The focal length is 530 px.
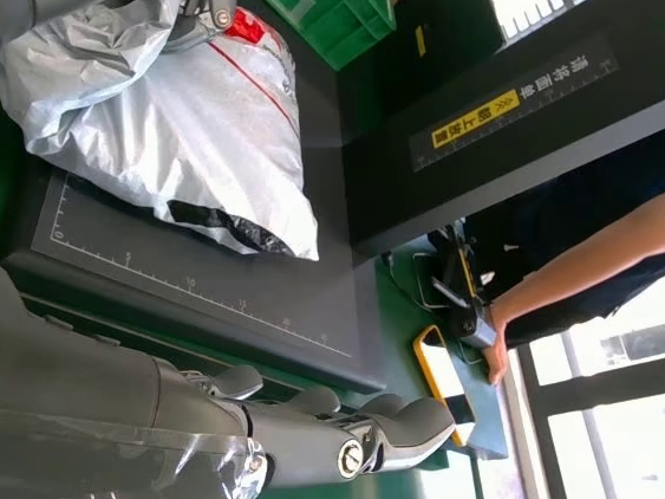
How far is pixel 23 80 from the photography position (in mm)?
312

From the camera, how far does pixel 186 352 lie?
1.415 feet

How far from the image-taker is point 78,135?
0.34m

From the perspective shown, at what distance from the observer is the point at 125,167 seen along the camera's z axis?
14.52 inches

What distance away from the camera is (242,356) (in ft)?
1.56

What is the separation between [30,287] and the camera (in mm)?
334

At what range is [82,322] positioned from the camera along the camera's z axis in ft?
1.20
